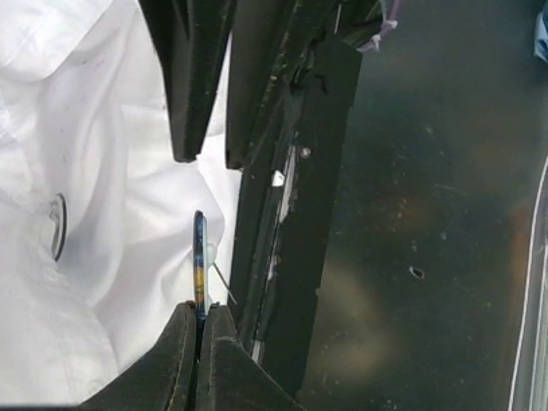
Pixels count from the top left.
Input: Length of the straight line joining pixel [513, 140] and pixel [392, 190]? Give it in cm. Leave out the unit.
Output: 25.1
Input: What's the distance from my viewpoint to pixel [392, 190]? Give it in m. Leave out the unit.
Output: 0.602
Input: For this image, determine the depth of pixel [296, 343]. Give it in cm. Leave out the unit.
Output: 49.9
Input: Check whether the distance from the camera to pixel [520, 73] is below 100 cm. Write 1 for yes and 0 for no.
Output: 1
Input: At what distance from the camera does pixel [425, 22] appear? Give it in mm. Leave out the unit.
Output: 671
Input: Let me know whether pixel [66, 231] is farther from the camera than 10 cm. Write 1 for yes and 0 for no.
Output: 1
